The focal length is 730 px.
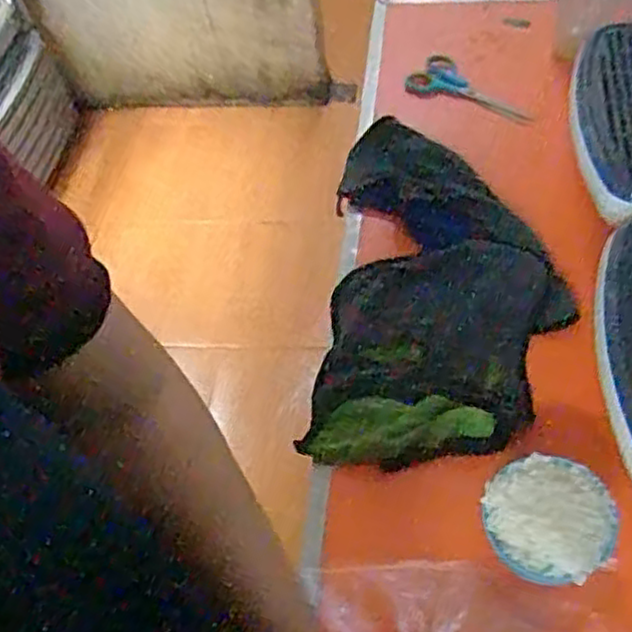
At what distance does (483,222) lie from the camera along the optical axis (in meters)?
0.676

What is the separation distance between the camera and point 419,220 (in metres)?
0.706

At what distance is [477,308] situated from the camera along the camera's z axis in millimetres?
650

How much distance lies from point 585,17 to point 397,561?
56.4 cm

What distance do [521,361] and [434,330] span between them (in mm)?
83

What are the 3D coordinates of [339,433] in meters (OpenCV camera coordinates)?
(0.021, 0.096, 0.581)

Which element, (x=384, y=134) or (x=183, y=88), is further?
(x=183, y=88)

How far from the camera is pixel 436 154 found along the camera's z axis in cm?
72.0

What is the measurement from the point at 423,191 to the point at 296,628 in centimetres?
46.5

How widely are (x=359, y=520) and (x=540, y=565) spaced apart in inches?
5.68

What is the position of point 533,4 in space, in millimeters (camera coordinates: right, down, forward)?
(232, -325, 768)

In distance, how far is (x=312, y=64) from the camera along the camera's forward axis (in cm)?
187.2

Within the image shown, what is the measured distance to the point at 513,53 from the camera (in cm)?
82.8

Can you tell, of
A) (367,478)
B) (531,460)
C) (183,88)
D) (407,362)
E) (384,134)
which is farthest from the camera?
(183,88)

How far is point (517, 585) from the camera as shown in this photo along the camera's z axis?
0.503 meters

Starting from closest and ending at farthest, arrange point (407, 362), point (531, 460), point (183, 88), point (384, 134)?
1. point (531, 460)
2. point (407, 362)
3. point (384, 134)
4. point (183, 88)

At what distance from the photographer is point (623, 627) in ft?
1.559

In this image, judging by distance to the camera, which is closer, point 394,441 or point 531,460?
point 531,460

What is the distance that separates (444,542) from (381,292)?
0.803 feet

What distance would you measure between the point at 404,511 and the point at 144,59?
1759mm

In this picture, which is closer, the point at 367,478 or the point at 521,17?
the point at 367,478

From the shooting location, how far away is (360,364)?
63.4 centimetres

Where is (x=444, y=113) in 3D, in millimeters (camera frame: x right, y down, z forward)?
(159, -242, 882)
